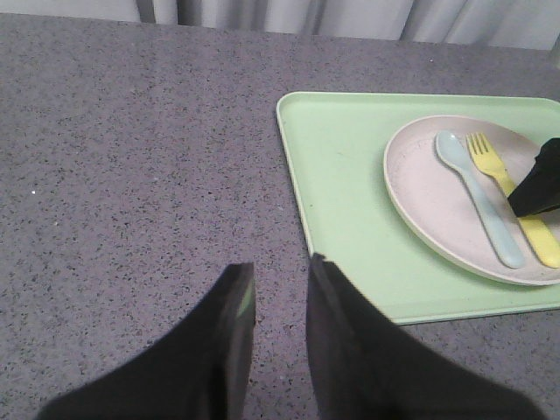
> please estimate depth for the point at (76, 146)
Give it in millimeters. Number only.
385
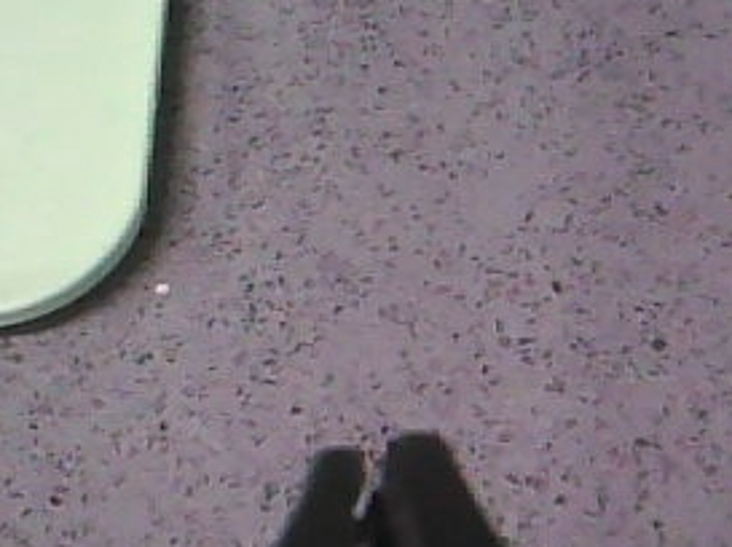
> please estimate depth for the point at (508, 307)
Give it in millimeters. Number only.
307
